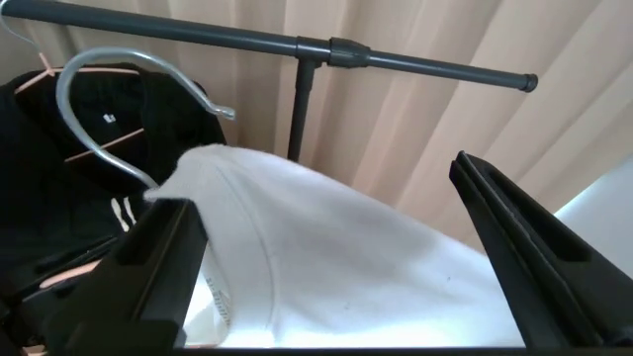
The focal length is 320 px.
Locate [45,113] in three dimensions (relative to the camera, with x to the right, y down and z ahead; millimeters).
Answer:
(-358, -85, 429)

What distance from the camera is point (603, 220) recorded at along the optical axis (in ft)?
3.12

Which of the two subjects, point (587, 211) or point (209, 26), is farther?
point (587, 211)

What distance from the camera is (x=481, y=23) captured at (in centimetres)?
59.9

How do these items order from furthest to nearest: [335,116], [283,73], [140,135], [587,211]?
[587,211], [335,116], [283,73], [140,135]

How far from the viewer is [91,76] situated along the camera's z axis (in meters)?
0.45

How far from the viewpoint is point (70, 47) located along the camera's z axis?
582mm

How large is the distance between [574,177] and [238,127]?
98.8cm

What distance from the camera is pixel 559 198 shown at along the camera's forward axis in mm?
1026

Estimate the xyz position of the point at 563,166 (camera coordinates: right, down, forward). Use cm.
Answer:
(72.4, -2.9, 91.3)

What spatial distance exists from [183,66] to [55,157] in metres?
0.30

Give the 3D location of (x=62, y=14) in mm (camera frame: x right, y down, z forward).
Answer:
(-269, -175, 346)

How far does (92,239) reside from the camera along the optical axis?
0.55 meters

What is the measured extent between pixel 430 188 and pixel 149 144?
772 millimetres

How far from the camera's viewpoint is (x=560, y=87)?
2.332 ft

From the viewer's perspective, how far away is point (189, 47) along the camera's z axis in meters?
0.62

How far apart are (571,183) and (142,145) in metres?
1.17

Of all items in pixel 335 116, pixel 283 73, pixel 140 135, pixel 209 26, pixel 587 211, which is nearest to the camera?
pixel 209 26

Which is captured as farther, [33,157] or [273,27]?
[273,27]

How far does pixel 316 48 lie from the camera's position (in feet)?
1.23

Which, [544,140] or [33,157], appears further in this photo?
[544,140]

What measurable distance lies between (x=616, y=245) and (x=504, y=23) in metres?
0.77

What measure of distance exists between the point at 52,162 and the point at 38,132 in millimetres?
47
